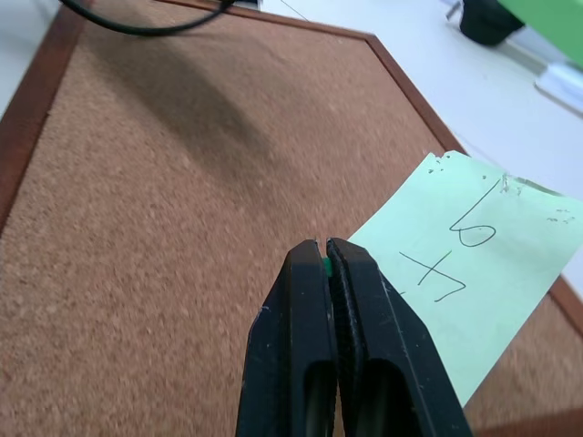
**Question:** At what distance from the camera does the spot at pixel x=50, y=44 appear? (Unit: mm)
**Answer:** The depth is 232 mm.

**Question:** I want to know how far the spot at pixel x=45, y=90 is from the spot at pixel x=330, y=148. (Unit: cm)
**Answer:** Estimated: 16.8 cm.

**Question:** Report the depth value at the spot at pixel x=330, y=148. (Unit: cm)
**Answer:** Looks like 23.0 cm.

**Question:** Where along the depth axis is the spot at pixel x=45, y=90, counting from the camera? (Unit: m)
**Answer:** That's 0.198 m.

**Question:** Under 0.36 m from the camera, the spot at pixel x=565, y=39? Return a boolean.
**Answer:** false

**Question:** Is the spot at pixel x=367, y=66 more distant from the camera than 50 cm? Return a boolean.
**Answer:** false

